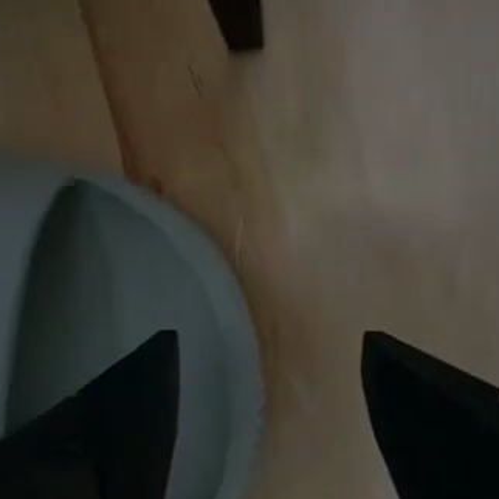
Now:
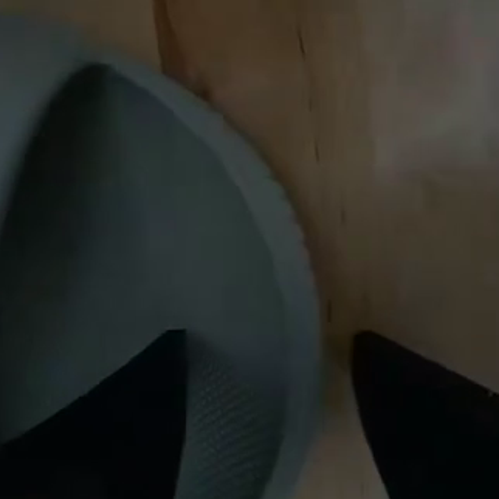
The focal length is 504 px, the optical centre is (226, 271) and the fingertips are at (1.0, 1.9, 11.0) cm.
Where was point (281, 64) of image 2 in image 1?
[211, 163]
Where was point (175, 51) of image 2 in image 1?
[133, 157]
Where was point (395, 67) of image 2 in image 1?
[290, 156]
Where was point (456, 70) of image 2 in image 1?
[331, 154]
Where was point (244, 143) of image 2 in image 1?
[193, 221]
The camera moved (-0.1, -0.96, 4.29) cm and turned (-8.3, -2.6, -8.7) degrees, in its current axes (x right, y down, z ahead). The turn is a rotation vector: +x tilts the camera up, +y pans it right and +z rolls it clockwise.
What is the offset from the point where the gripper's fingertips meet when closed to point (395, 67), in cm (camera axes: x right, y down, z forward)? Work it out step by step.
Match in image 1: (290, 156)
Lens distortion: small
With the camera's turn undone = (290, 156) rotated by (8.3, 2.6, 8.7) degrees = (340, 89)
Disparity in x = 340 - 395 = -55 px
Pixels from centre = 340 - 226 = 114 px
Depth = (focal length * move right - pixels from centre * move ahead) / disparity = (504 * (-0.1) - 114 * 4.29) / (-55) = (-50.4 - 489.06) / (-55) = -539.46 / (-55) = 9.8 cm
Right of the camera = (x - centre x) * depth / focal length = (395 - 226) * 9.8 / 504 = 3.3 cm
Down from the camera = (y - centre y) * depth / focal length = (67 - 271) * 9.8 / 504 = -4.0 cm
Offset = (right, down, depth) - fingertips = (3.3, -4.0, 9.8) - (1.0, 1.9, 11.0) = (2.3, -5.9, -1.2) cm
Would closing now pinch that exact spot? no
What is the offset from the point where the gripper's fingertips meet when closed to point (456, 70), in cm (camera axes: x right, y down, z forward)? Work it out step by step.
Match in image 1: (331, 154)
Lens distortion: small
With the camera's turn undone = (331, 154) rotated by (8.3, 2.6, 8.7) degrees = (383, 93)
Disparity in x = 383 - 456 = -73 px
Pixels from centre = 383 - 226 = 157 px
Depth = (focal length * move right - pixels from centre * move ahead) / disparity = (504 * (-0.1) - 157 * 4.29) / (-73) = (-50.4 - 673.53) / (-73) = -723.93 / (-73) = 9.9 cm
Right of the camera = (x - centre x) * depth / focal length = (456 - 226) * 9.9 / 504 = 4.5 cm
Down from the camera = (y - centre y) * depth / focal length = (70 - 271) * 9.9 / 504 = -3.9 cm
Offset = (right, down, depth) - fingertips = (4.5, -3.9, 9.9) - (1.0, 1.9, 11.0) = (3.5, -5.8, -1.1) cm
Would closing now pinch that exact spot? no
